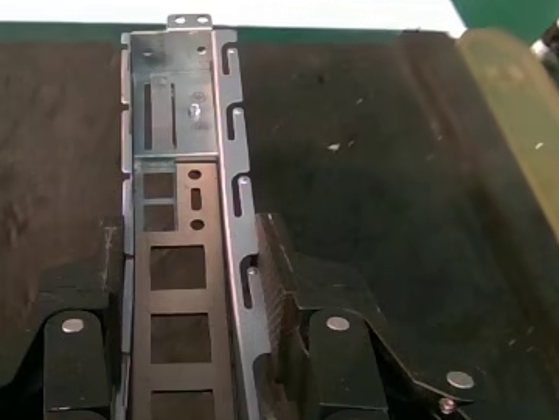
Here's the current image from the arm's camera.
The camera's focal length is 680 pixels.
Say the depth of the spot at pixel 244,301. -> 15.2 centimetres
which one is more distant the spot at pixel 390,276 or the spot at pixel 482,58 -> the spot at pixel 482,58
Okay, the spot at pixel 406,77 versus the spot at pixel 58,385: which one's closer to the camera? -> the spot at pixel 58,385
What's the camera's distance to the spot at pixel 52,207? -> 20.4 centimetres
